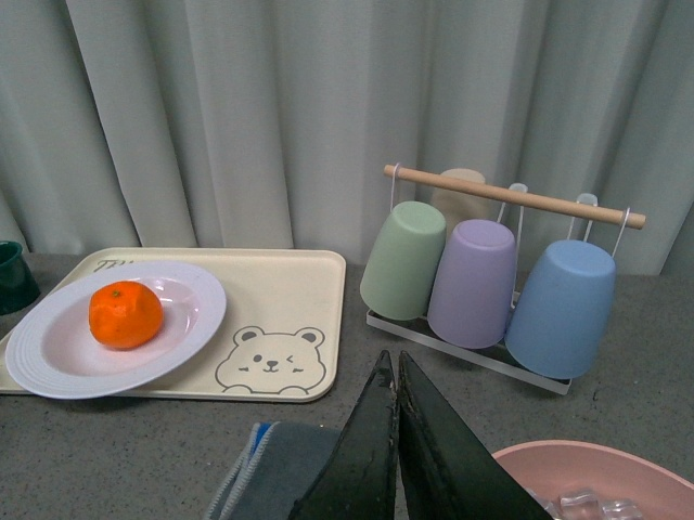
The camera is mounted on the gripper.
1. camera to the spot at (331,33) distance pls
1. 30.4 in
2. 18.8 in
2
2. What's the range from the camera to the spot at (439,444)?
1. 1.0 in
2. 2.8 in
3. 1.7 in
2
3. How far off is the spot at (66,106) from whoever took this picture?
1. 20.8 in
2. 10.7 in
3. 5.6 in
1
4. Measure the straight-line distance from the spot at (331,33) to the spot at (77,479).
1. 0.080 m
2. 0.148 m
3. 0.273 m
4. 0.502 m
4
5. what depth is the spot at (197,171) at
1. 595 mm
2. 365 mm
1
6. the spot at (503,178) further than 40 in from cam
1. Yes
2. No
2
